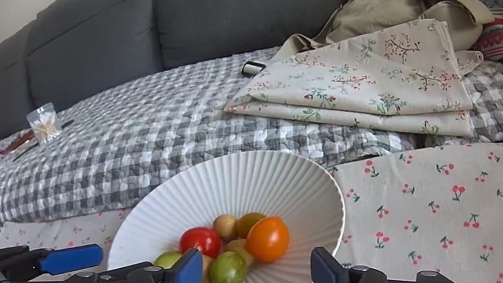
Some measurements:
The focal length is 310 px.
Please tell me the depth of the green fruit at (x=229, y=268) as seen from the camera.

9.0 in

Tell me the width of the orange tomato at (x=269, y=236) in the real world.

1.4 in

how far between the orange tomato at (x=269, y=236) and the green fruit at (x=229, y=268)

1.6 in

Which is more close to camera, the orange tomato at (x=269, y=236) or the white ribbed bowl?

The orange tomato

